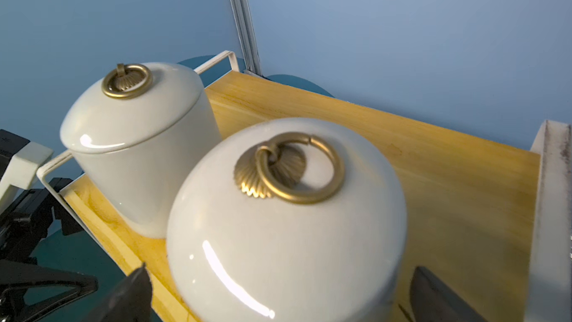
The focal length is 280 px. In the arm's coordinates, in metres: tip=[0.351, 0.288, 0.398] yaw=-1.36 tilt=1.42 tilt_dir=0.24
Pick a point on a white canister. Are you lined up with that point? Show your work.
White canister: at (288, 232)
Spot straight below the gripper: (275, 288)
Error right in the image ~ 0.008 m
Error up in the image ~ -0.004 m
Image right, in the arm's axes = (cos(yaw), sin(yaw)) = (cos(-1.36), sin(-1.36)) = (0.209, -0.978)
Image up, in the arm's axes = (-sin(yaw), cos(yaw)) = (0.978, 0.209)
Move = error right * image right + error up * image up = 0.008 * (0.209, -0.978) + (-0.004) * (0.978, 0.209) = (-0.002, -0.009) m
Target = tip + move = (0.351, 0.288) + (-0.002, -0.009) = (0.349, 0.279) m
Distance to move = sqrt((-0.002)**2 + (-0.009)**2) = 0.009 m
Lined up (within 0.02 m)? 0.009 < 0.02, so yes
